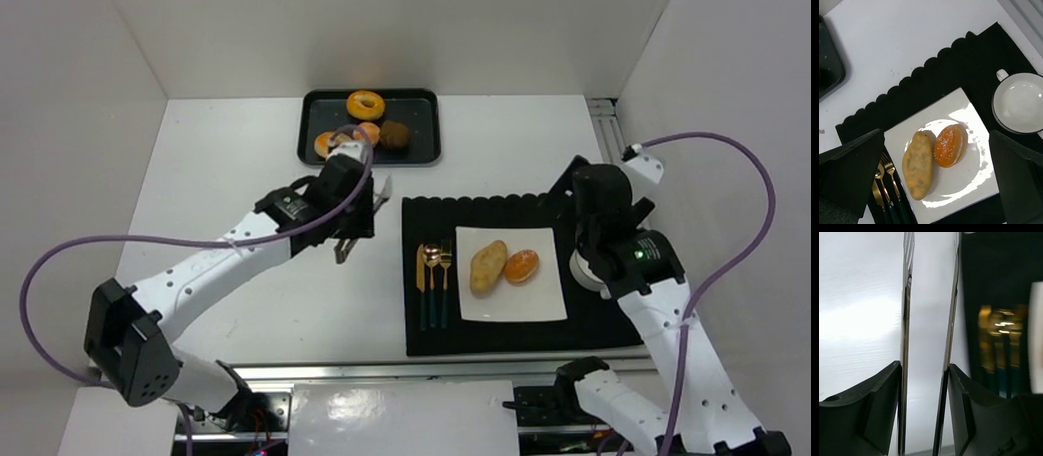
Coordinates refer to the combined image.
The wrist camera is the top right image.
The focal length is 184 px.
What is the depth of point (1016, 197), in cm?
9.4
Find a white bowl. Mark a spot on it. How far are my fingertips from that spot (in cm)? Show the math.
Where the fingertips would meet: at (935, 134), depth: about 14.9 cm
White bowl: at (1025, 103), depth: about 33.8 cm
Forward = object depth - fingertip depth = 33.8 - 14.9 = 18.9 cm
Right of the fingertips: about 16.0 cm
Down from the fingertips: about -3.3 cm
Distance = sqrt(forward^2 + right^2 + down^2) = sqrt(18.9^2 + 16.0^2 + (-3.3)^2) = 25.0 cm
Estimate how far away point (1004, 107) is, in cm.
34.6
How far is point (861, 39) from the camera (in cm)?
49.4
